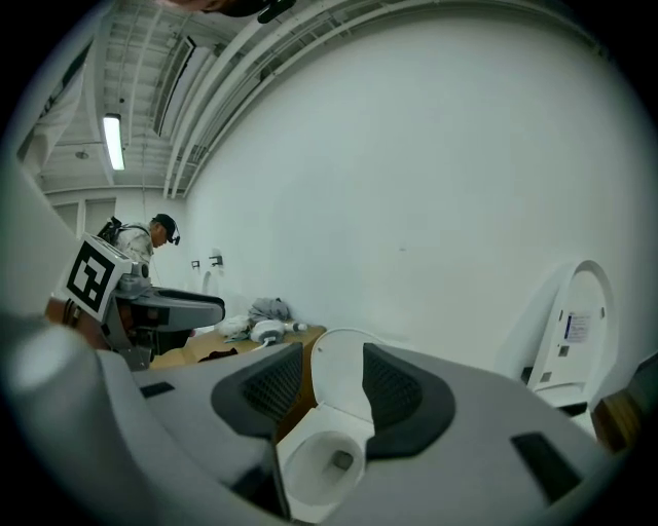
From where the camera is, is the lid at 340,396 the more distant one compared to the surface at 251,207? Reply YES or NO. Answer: NO.
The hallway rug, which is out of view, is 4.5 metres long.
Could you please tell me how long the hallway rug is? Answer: 4.5 metres
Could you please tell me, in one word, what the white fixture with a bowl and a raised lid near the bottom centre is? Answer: Toilet
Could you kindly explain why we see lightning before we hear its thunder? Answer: Light travels much faster through air than sound does.
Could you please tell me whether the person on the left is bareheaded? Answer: No, they're wearing a cap.
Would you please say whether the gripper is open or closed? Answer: The gripper is open.
